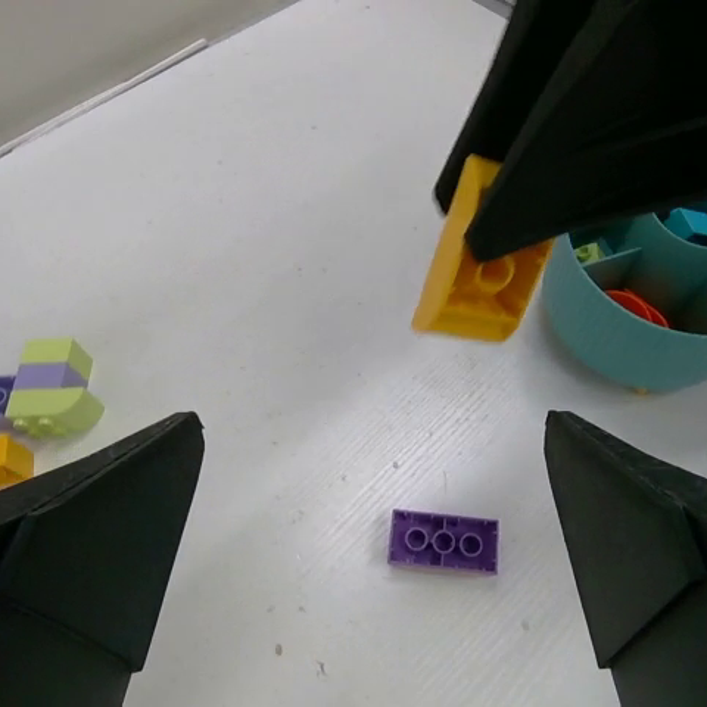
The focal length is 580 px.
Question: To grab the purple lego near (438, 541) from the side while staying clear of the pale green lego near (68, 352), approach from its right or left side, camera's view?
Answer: right

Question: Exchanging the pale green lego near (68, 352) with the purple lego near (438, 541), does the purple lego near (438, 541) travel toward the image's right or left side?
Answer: left

